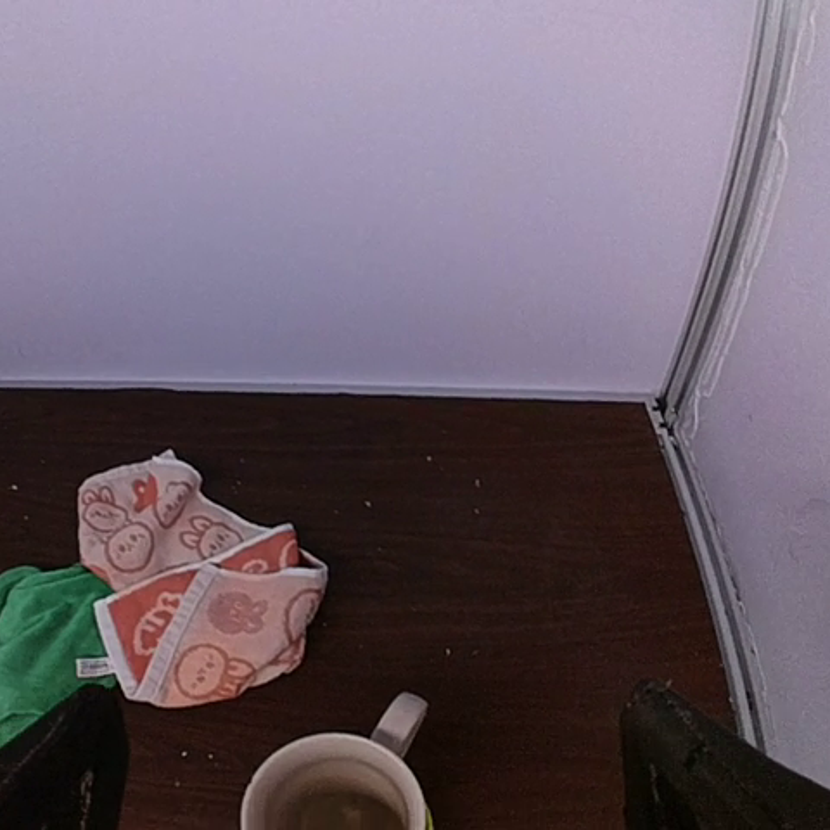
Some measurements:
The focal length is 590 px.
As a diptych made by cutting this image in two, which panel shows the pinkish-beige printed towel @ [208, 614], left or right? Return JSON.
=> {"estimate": "left"}
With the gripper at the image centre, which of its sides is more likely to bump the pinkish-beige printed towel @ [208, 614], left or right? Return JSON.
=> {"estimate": "left"}
